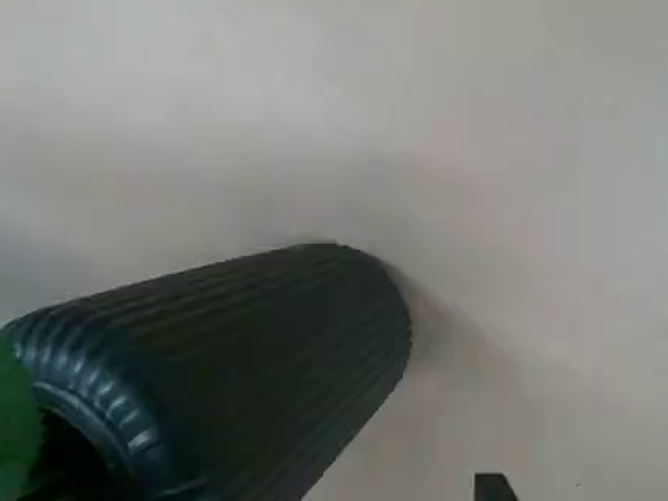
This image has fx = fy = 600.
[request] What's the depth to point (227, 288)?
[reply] 20.0 centimetres
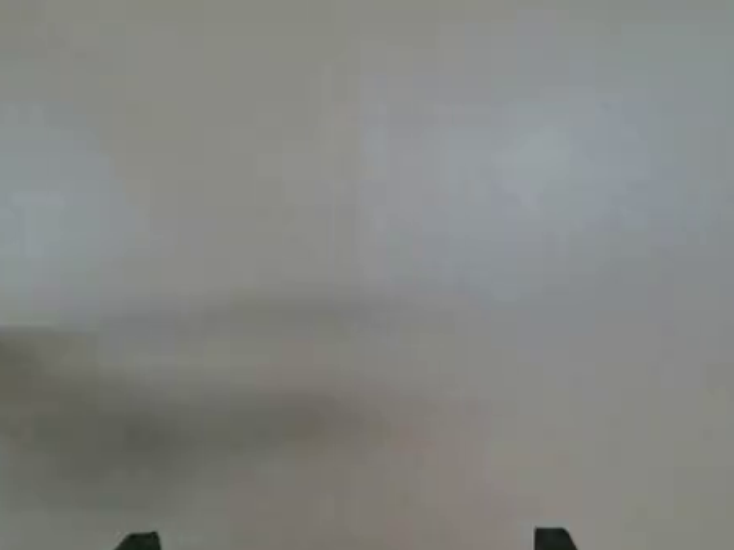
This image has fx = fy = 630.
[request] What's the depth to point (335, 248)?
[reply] 53.3 centimetres
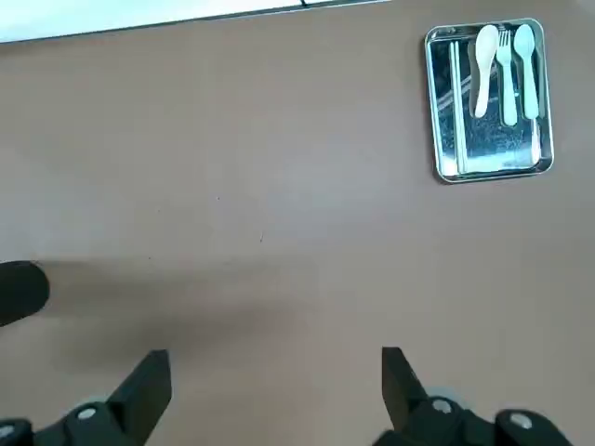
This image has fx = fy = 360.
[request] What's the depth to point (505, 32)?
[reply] 62.4 centimetres
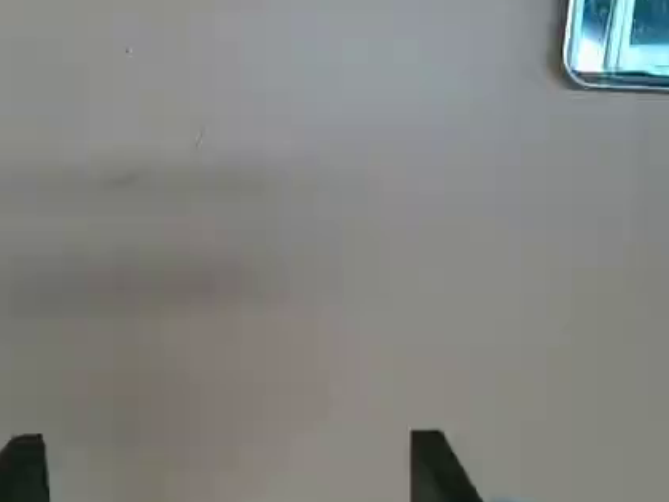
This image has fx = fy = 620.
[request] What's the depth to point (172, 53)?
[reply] 51.5 centimetres
